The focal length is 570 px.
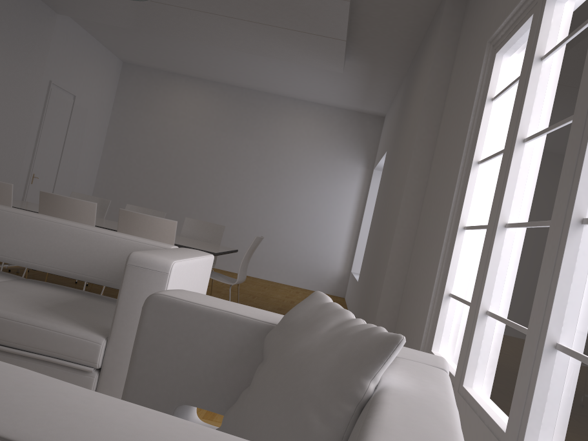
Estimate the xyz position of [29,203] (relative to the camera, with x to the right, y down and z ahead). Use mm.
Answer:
(-2741, -174, 5947)

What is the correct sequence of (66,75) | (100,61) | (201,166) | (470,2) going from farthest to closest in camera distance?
(201,166), (100,61), (66,75), (470,2)

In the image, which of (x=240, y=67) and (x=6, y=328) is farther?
(x=240, y=67)

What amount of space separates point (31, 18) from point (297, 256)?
5860 mm

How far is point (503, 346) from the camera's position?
7.68 ft

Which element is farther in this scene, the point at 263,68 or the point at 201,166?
the point at 201,166

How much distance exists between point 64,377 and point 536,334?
1.71 metres

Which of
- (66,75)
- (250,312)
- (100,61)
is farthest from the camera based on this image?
(100,61)

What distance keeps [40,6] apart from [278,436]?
8.20m

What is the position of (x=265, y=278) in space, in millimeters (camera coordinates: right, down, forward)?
(-538, 1102, 10869)

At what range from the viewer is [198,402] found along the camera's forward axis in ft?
4.65

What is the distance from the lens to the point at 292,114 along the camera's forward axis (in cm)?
1092

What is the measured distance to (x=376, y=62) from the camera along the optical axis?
7703 mm

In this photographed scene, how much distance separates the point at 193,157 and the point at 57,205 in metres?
6.57

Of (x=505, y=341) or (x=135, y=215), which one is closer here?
(x=505, y=341)

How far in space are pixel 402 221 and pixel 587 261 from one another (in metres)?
3.27

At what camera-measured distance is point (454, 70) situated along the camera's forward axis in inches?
193

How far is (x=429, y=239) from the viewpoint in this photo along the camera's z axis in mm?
4285

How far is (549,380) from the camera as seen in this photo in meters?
1.84

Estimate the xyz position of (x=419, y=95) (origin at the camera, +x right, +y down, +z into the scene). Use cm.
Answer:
(122, -122, 554)

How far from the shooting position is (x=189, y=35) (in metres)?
7.78

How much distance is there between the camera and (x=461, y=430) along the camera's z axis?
847mm

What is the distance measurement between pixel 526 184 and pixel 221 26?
18.0 feet
